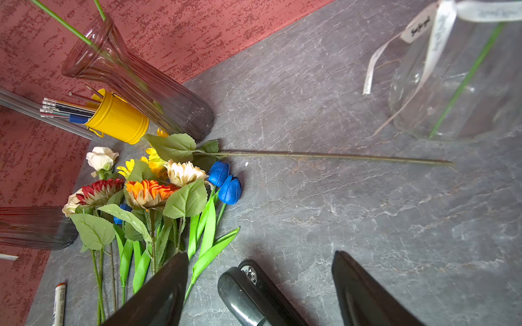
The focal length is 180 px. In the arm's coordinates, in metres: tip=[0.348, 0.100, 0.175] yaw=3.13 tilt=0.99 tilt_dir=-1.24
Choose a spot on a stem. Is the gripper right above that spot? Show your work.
Stem: pixel (399, 160)
Where the gripper would land: (319, 257)
Gap right in the picture ≈ 0.109 m
Gap up in the picture ≈ 0.100 m
Picture right, in the arm's axes = (cos(yaw), sin(yaw)) = (cos(3.13), sin(3.13)) = (-1.000, 0.012)
Picture up, in the arm's axes = (-sin(yaw), cos(yaw)) = (-0.012, -1.000)
Move = gap right · picture right + gap up · picture up = 0.109 · (-1.000, 0.012) + 0.100 · (-0.012, -1.000) = (-0.110, -0.099) m
New position = tip + move = (0.348, 0.100) + (-0.110, -0.099) = (0.238, 0.001) m
Length of the move = √((-0.110)² + (-0.099)²) = 0.148 m
Lined up (within 0.02 m)? 0.148 ≥ 0.02, so no
